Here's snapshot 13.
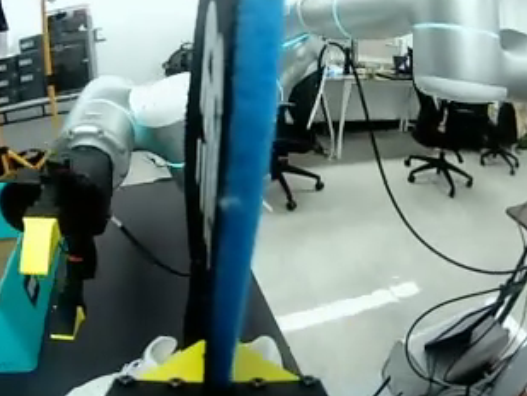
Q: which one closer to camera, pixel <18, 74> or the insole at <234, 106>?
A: The insole at <234, 106>.
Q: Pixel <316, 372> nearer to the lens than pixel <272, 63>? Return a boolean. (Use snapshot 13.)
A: False
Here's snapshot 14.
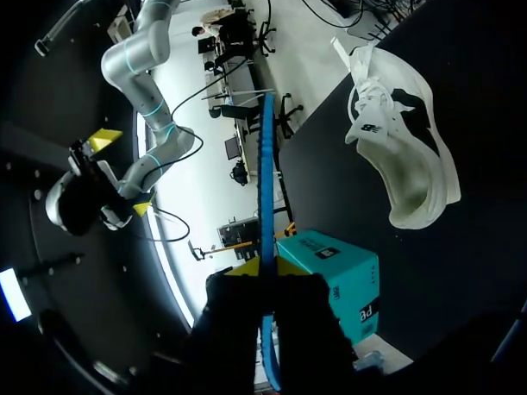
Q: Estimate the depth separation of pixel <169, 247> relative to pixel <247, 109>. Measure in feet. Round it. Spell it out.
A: Three feet.
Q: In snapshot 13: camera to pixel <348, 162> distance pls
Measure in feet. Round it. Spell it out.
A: Ten feet.
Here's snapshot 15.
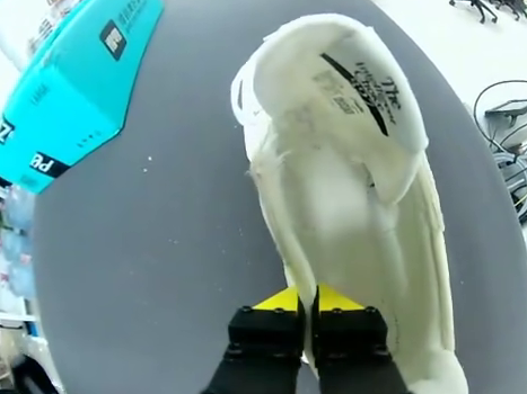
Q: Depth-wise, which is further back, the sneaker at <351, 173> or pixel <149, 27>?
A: Pixel <149, 27>.
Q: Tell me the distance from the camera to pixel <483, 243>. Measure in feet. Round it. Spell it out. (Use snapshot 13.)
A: Seven feet.
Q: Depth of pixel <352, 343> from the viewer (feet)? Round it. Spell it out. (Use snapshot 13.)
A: Five feet.
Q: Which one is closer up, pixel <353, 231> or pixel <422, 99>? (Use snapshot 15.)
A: Pixel <353, 231>.
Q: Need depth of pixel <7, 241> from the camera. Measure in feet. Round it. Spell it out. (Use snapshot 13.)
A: Two feet.
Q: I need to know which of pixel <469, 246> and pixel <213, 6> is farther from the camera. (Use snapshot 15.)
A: Pixel <213, 6>.
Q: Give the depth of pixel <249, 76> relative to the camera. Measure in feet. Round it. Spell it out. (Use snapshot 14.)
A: Ten feet.
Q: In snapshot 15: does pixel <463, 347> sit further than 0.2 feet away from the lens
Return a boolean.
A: True
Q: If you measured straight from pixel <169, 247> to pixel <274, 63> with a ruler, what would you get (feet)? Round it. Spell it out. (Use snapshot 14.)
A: Twelve feet.
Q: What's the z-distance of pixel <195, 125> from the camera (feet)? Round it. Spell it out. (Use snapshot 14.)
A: Ten feet.
